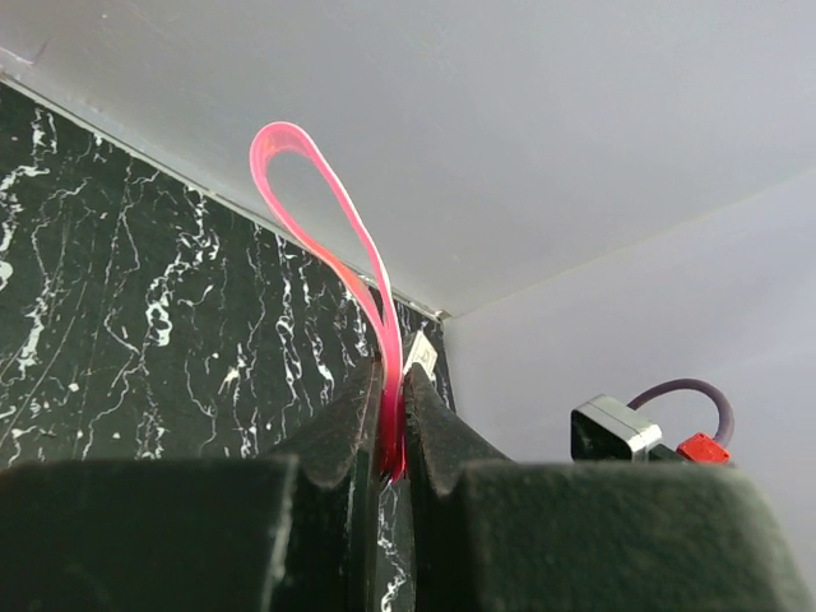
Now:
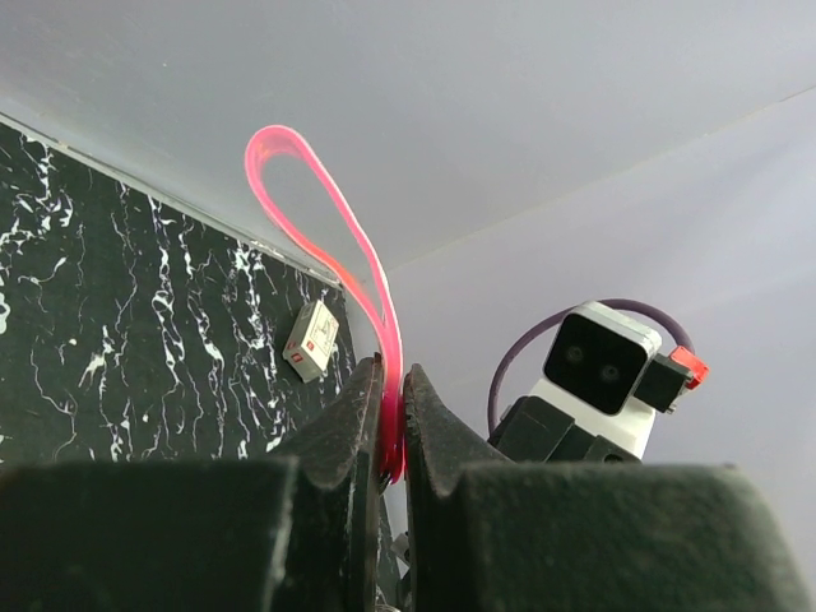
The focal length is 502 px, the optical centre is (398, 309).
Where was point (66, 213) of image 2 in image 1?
[214, 248]
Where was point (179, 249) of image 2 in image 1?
[299, 280]
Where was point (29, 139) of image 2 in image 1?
[190, 189]
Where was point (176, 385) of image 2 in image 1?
[294, 400]
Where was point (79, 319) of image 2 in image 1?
[221, 337]
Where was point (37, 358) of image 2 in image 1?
[189, 367]
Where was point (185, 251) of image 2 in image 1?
[304, 282]
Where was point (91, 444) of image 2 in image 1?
[226, 443]
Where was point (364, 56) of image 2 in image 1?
[467, 107]
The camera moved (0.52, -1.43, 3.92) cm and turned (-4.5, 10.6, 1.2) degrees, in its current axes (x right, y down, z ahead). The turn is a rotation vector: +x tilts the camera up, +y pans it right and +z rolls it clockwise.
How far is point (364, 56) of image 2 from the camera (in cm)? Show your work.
Match in image 1: (467, 107)
Lens distortion: small
Without the rotation = (467, 107) rotated by (4.5, -10.6, -1.2) degrees = (370, 61)
Parallax in x = 370 - 364 = 6 px, too small to triangulate
Depth by eye ≈ 51.1 cm
